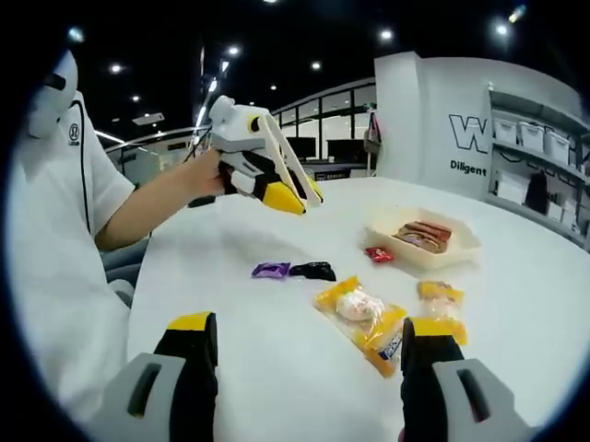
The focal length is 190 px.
Operator: Guess how far pixel <360, 312> is from the lens. Measure in feet.
Robot: 0.5 ft.
Operator: distance camera pixel <280, 205>
Measure in feet.
Robot: 0.7 ft.
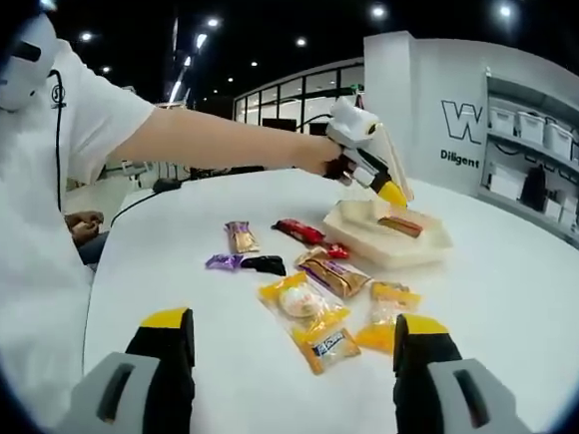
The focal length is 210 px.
Operator: Guess how far pixel <274, 327> is from the lens. Measure in feet.
Robot: 0.5 ft.
Operator: distance camera pixel <298, 109>
Measure in feet.
Robot: 13.1 ft.
